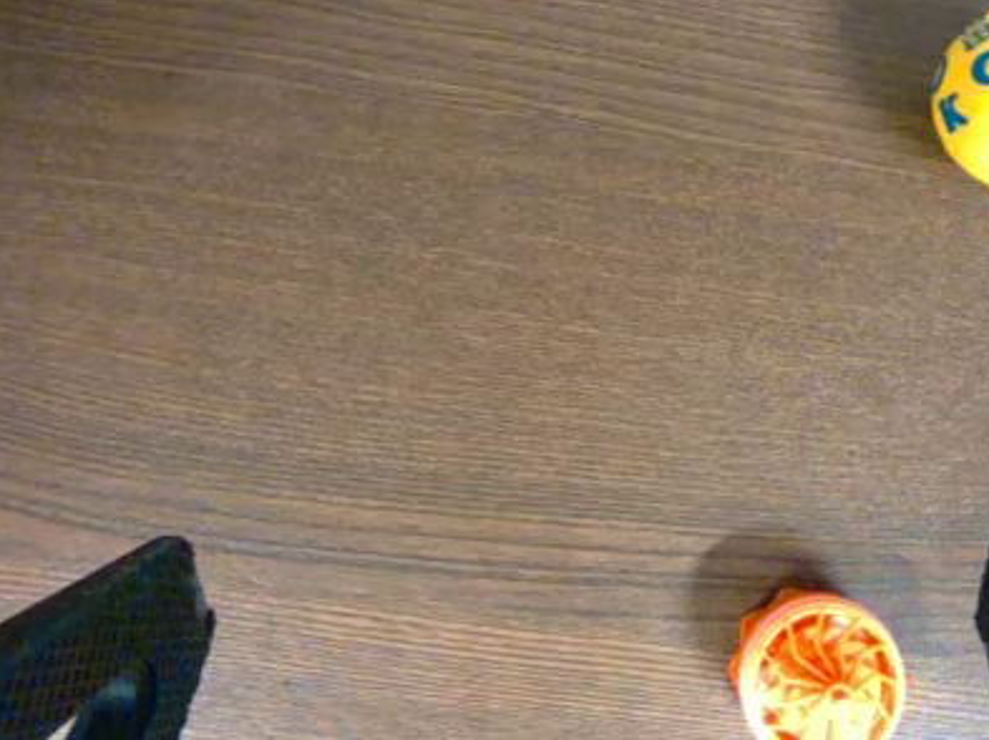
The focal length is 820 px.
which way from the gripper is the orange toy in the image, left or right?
right
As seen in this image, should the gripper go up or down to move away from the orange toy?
up
